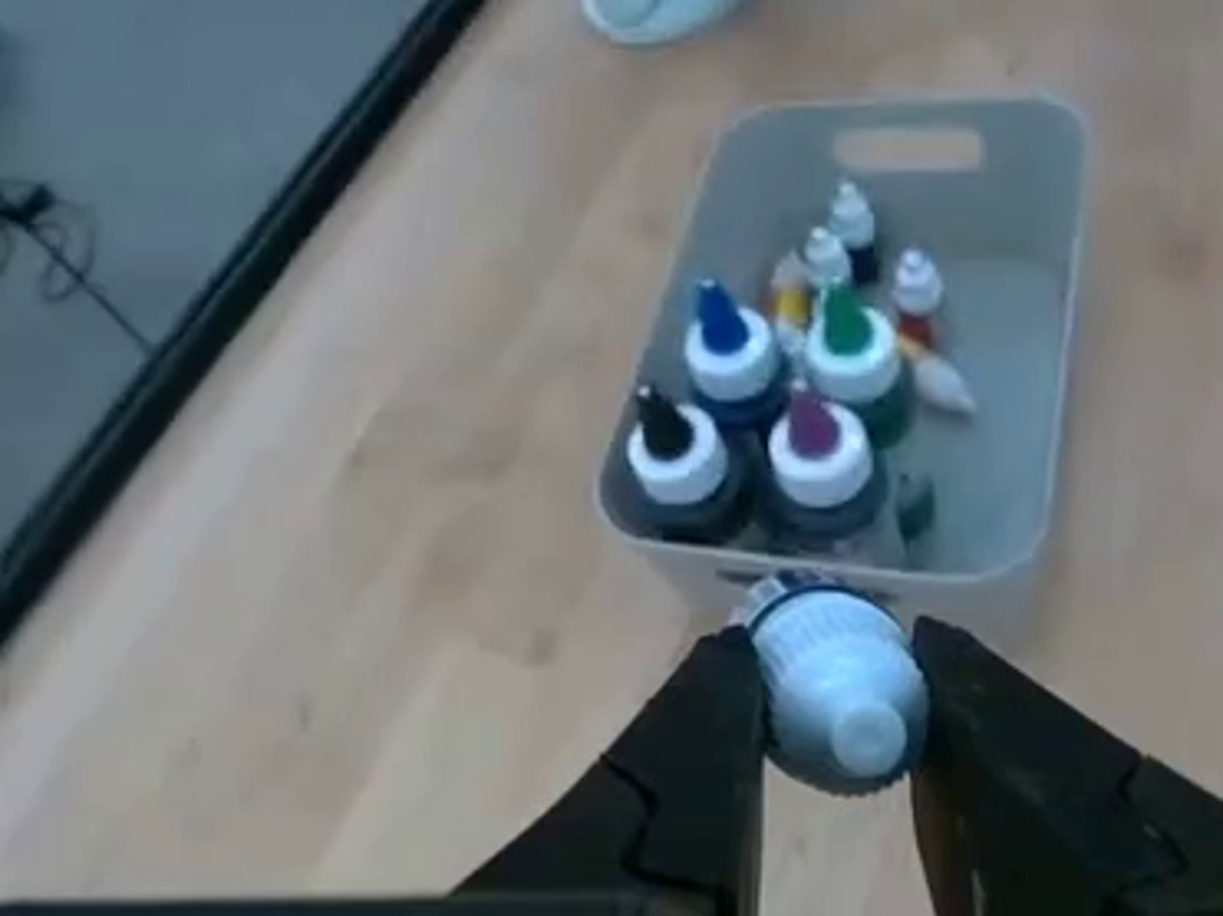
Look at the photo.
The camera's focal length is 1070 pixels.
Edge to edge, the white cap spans 13 mm.
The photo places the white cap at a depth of 93 mm.
